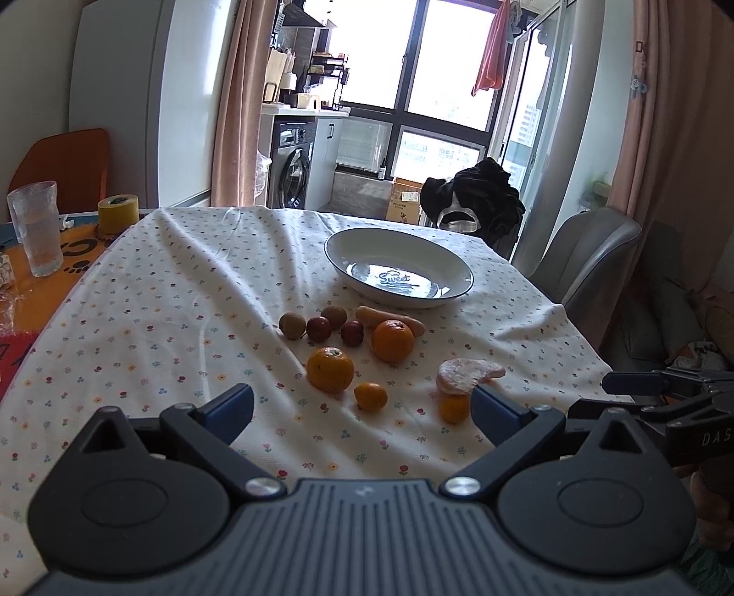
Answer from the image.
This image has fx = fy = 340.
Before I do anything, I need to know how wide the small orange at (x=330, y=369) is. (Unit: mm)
40 mm.

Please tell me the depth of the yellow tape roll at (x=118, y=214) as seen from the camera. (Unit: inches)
18.2 in.

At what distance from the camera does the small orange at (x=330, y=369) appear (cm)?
27.7 cm.

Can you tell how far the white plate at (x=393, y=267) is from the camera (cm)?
51.1 cm.

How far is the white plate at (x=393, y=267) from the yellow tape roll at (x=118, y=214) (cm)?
48.0 cm.

